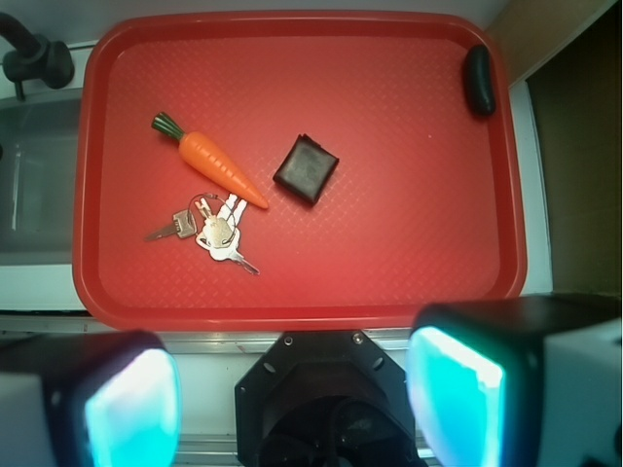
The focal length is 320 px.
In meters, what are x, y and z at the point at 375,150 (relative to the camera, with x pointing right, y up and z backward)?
(0.076, 0.084, -0.307)

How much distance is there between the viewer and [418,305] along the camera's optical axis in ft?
0.954

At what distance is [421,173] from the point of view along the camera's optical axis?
1.000 feet

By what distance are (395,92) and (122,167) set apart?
276 mm

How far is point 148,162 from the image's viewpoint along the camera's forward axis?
0.986 feet

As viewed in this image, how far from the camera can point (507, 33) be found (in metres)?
0.294

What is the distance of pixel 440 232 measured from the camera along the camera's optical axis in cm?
29.9

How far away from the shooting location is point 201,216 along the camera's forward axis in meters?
0.294

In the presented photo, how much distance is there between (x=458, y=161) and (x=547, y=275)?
14.3 cm

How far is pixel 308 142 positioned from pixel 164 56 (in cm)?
17.3

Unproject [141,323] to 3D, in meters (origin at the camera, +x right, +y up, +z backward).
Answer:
(-0.135, -0.075, -0.275)

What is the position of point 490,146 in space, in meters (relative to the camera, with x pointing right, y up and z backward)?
(0.193, 0.091, -0.309)

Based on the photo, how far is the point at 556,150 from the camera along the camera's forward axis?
0.291 metres

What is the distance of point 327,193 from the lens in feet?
0.985

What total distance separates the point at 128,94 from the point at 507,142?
372mm

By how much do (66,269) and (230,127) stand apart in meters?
0.206

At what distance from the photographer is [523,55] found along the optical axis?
282mm

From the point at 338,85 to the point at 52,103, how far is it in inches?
11.49
